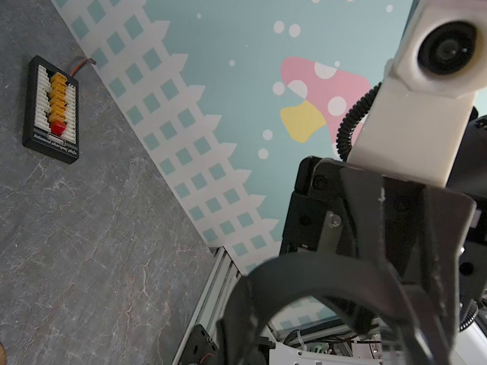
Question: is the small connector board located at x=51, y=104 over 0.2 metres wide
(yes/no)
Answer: No

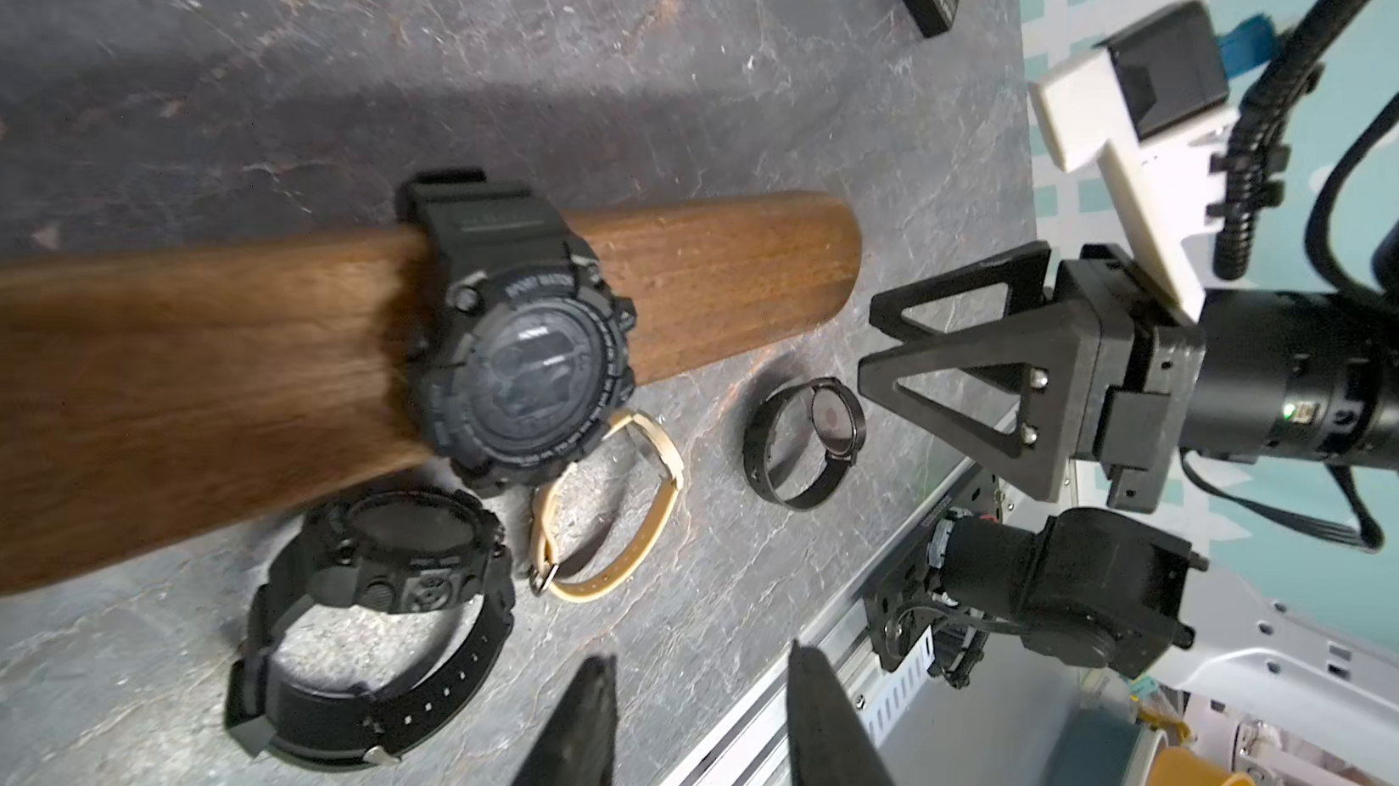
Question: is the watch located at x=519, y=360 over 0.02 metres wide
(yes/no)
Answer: Yes

